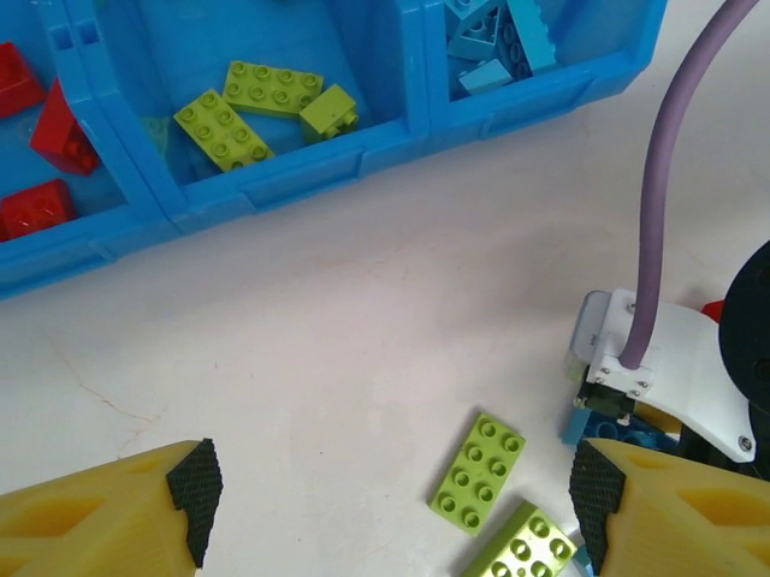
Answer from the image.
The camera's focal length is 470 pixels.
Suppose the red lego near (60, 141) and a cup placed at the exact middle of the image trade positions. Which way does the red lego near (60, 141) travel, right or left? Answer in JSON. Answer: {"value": "right"}
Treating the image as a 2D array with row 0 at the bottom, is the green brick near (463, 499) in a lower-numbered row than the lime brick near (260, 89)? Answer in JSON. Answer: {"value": "yes"}
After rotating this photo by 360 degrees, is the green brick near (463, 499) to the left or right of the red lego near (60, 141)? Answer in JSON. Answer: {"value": "right"}
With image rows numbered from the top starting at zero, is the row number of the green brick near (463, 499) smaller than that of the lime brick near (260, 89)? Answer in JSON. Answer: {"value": "no"}
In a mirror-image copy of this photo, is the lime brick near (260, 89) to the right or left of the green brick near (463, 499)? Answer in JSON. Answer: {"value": "right"}
